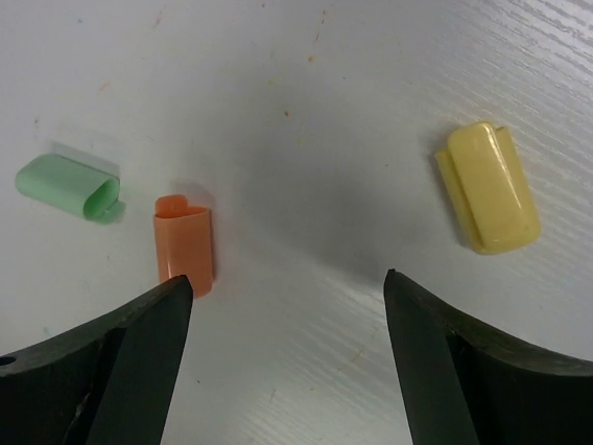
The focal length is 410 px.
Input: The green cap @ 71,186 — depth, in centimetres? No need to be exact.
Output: Roughly 18 cm
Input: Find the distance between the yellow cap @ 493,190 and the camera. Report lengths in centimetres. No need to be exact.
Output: Roughly 13 cm
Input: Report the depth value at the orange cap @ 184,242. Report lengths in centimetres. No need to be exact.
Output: Roughly 17 cm
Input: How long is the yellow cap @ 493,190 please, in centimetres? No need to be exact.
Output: Roughly 4 cm
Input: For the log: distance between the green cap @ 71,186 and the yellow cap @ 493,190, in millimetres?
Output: Roughly 169 mm
